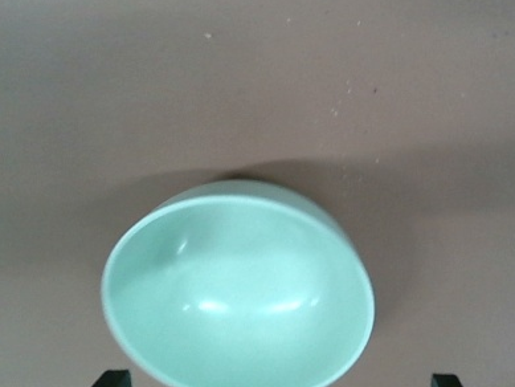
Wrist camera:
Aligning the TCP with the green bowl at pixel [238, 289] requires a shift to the left.
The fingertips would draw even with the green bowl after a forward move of 144 millimeters.
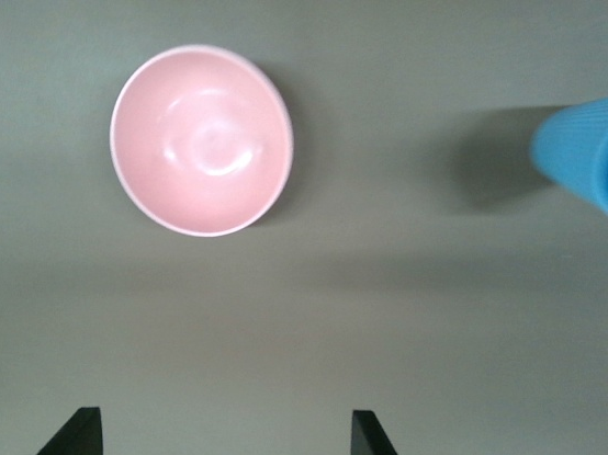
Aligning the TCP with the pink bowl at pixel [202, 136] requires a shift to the left.
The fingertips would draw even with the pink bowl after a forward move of 207 millimeters.
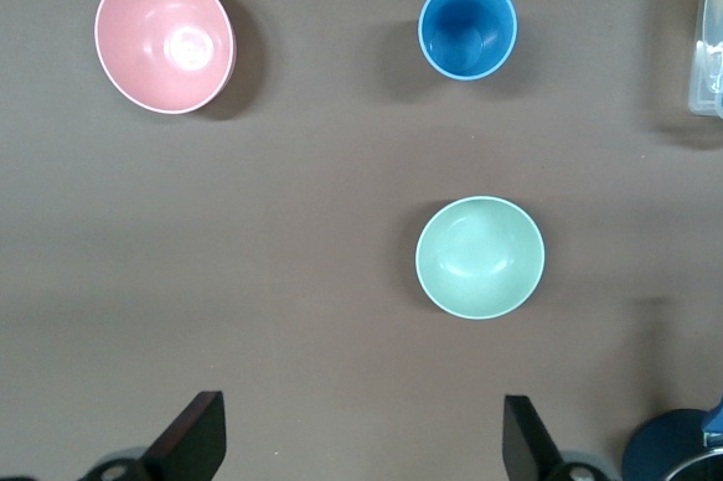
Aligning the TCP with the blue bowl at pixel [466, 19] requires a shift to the right.
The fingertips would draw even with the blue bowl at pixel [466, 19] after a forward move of 352 millimeters.
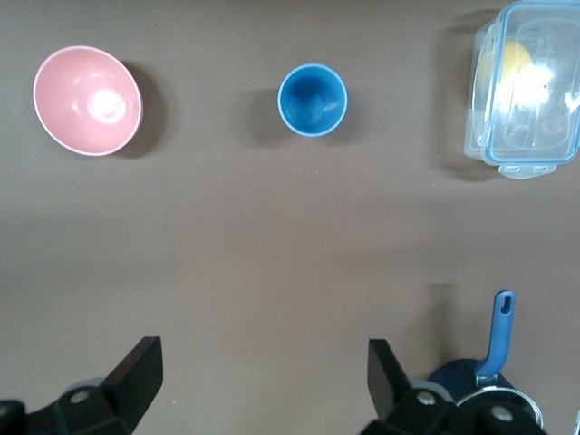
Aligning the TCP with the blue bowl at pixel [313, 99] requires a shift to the right.
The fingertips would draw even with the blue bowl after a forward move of 376 millimeters.
